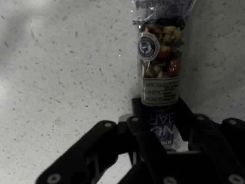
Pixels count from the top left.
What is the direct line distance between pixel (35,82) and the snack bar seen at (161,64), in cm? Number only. 10.7
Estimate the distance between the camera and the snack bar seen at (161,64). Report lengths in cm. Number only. 13.1
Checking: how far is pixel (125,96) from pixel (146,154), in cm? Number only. 8.2
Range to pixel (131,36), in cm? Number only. 14.1
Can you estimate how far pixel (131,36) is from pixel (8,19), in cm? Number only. 9.2
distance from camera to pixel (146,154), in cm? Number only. 8.8
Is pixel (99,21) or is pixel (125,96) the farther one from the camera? pixel (125,96)
